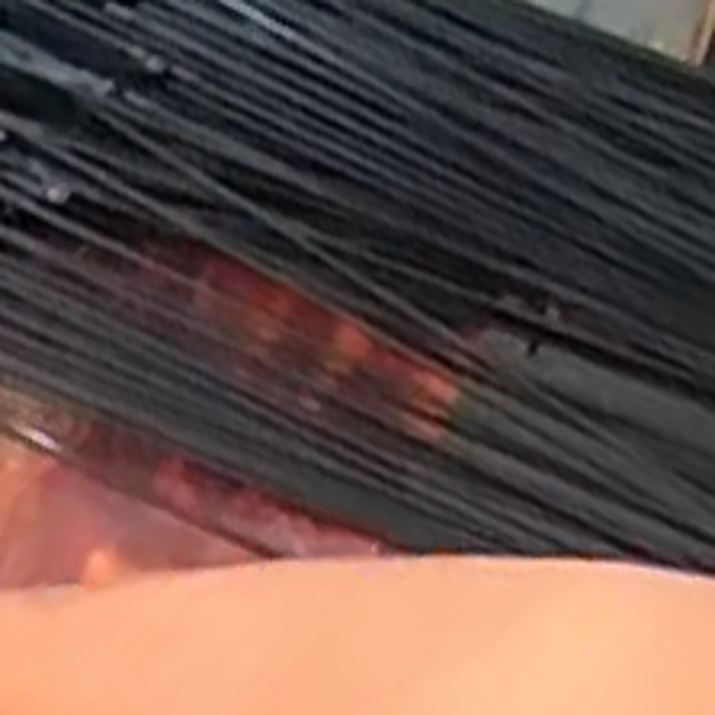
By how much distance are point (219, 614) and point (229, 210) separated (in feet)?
0.796

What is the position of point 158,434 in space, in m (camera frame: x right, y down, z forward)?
(-0.051, 0.020, 0.468)

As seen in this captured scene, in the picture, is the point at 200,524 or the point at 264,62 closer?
the point at 200,524

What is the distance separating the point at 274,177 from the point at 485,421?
88 millimetres

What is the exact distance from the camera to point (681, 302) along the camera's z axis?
1.617ft

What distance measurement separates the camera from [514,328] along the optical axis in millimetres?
501

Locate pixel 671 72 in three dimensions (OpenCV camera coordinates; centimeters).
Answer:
(9.1, -8.3, 53.2)

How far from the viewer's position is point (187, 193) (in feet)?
1.627

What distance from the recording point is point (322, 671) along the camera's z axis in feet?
0.864

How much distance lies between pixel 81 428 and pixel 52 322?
0.100 feet

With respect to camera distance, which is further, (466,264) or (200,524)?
(466,264)

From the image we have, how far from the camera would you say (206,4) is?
1.683ft

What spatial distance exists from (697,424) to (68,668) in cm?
27.9

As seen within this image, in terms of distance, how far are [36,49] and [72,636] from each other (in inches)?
10.83

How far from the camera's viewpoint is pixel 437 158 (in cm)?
50.6

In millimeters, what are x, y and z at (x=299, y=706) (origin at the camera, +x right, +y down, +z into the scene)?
(-8, 49, 260)

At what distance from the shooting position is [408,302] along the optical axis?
0.496m

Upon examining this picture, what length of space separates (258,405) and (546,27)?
0.149m

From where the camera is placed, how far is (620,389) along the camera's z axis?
0.501 metres

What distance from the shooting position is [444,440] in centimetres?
48.6
